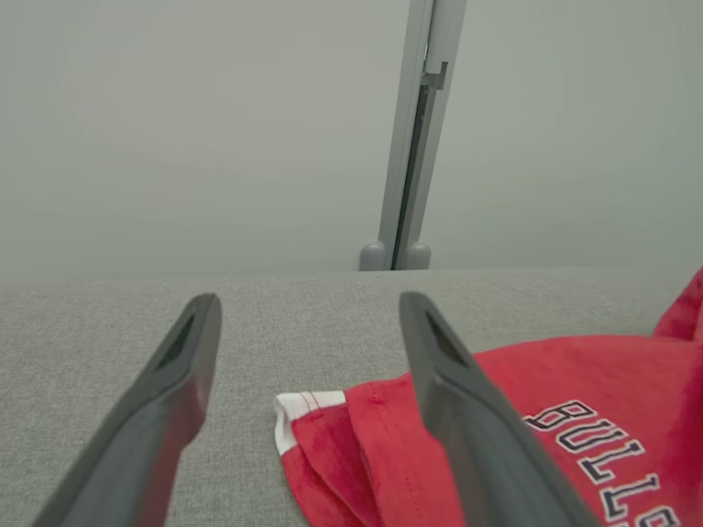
farther target (the spot at <90, 458>, the spot at <644, 38>) ... the spot at <644, 38>
closer: the spot at <214, 448> or the spot at <583, 159> ... the spot at <214, 448>
line length the spot at <534, 18> to the spot at <90, 458> ... 70 centimetres
range to the spot at <488, 15> ... 59 centimetres
3D dist the spot at <595, 107> to the spot at <214, 448> ... 71 centimetres
the spot at <595, 107> distance to camera ... 68 centimetres
